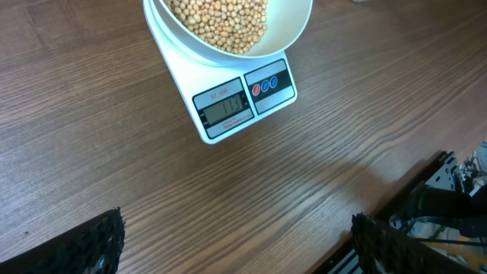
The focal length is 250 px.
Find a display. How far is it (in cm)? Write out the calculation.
Position in the image: (229, 106)
Edge pixels: (206, 118), (241, 100)
Apparent span = √((241 − 206)² + (118 − 100)²) = 39 px
Real span ≈ 5.0 cm
Distance = focal length × real span / apparent span = 250 × 5.0 / 39 = 32.1 cm
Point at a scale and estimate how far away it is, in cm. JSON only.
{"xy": [233, 91], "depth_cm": 30.1}
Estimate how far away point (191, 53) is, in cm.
25.0
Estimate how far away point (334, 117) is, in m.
0.395
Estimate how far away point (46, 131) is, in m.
0.239
